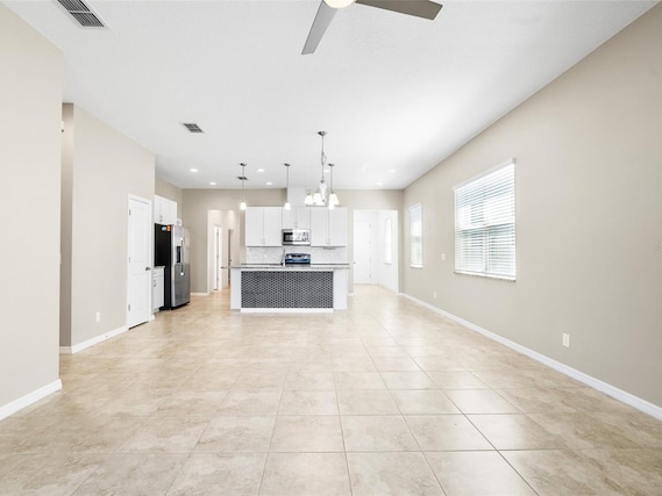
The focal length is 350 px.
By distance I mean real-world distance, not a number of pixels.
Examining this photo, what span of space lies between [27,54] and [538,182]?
471 cm

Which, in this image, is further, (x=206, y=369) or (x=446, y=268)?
(x=446, y=268)

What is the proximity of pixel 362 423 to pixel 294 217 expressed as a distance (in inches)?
257

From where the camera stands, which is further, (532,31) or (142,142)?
(142,142)

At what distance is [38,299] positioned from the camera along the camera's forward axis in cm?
271

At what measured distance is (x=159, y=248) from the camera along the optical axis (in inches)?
270

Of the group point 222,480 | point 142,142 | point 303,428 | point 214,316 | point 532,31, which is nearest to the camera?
point 222,480

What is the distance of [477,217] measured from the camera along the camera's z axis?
5.15 meters

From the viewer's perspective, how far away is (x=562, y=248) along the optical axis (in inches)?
135

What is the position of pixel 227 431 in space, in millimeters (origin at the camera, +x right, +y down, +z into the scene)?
(-668, 1185, 2249)

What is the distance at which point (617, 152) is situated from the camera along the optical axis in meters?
2.81

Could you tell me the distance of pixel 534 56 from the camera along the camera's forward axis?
3061 millimetres

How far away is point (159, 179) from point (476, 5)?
7.43 m

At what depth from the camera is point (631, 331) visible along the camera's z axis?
270cm

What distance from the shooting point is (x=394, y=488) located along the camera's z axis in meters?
1.72

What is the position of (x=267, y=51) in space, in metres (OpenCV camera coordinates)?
(-0.54, -1.66, 2.96)

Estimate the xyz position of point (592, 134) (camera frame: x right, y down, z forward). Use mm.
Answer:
(2240, -976, 3048)

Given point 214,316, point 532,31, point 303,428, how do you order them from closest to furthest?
point 303,428 → point 532,31 → point 214,316

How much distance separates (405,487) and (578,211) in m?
2.82

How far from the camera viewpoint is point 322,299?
6779 millimetres

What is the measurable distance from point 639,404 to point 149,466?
10.9 ft

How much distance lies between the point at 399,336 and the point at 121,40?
14.5 ft
